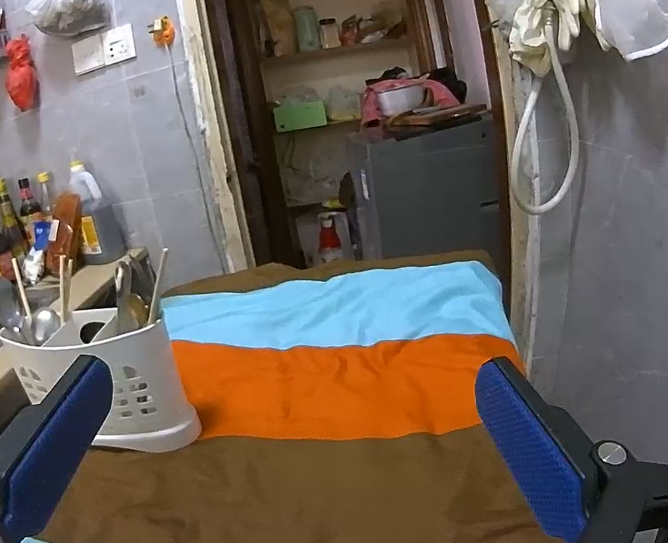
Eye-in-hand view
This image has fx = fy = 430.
* **the caddy at (134, 383) depth from viewpoint:** 0.342 metres.
* **the cloth at (329, 510) range from camera:** 0.286 metres.
* **distance from pixel (369, 15) to the caddy at (134, 383):** 2.215 metres.
* **pixel (537, 51) camera range:** 0.709 metres.
